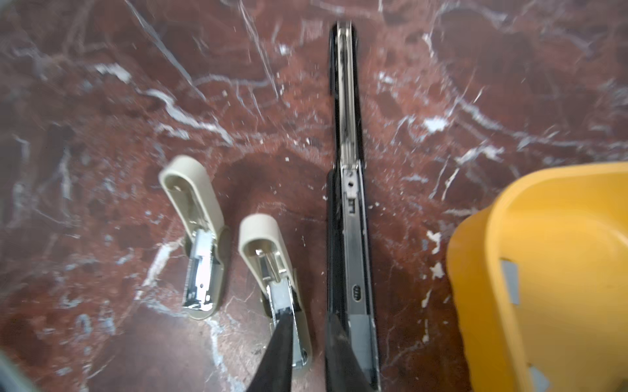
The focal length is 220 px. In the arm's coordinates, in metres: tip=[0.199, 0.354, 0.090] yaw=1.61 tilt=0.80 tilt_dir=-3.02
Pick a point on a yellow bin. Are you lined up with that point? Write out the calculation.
Yellow bin: pixel (476, 271)
Spot straight below the gripper: (312, 303)
Offset right in the picture ≈ 0.096 m
Offset up in the picture ≈ 0.019 m
Picture right, in the arm's axes = (cos(yaw), sin(yaw)) = (cos(1.61), sin(1.61)) = (-0.039, 0.999)
Picture up, in the arm's axes = (-sin(yaw), cos(yaw)) = (-0.999, -0.039)
Move = offset right × picture right + offset up × picture up = 0.096 × (-0.039, 0.999) + 0.019 × (-0.999, -0.039) = (-0.023, 0.095) m
Goal = tip + move = (0.199, 0.354) + (-0.023, 0.095) = (0.176, 0.449) m
Length of the move = √((-0.023)² + 0.095²) = 0.098 m
Lined up (within 0.02 m)? 0.098 ≥ 0.02, so no
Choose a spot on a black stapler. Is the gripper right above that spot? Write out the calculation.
Black stapler: pixel (348, 136)
Spot straight below the gripper: (312, 303)
Offset right in the picture ≈ 0.033 m
Offset up in the picture ≈ 0.120 m
Picture right, in the arm's axes = (cos(yaw), sin(yaw)) = (cos(1.61), sin(1.61)) = (-0.039, 0.999)
Picture up, in the arm's axes = (-sin(yaw), cos(yaw)) = (-0.999, -0.039)
Move = offset right × picture right + offset up × picture up = 0.033 × (-0.039, 0.999) + 0.120 × (-0.999, -0.039) = (-0.121, 0.028) m
Goal = tip + move = (0.199, 0.354) + (-0.121, 0.028) = (0.078, 0.382) m
Length of the move = √((-0.121)² + 0.028²) = 0.124 m
Lined up (within 0.02 m)? 0.124 ≥ 0.02, so no
